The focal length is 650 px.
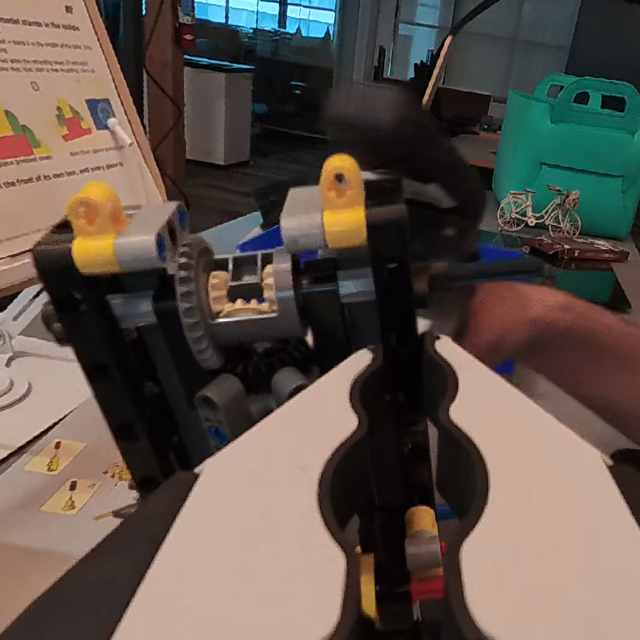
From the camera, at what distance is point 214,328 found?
0.15 meters

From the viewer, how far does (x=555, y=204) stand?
136.7cm

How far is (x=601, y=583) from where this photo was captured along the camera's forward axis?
0.07 m

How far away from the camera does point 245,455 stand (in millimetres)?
98

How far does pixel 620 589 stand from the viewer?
0.07m

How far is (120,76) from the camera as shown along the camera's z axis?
615 millimetres

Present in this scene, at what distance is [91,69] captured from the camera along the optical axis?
0.58 m
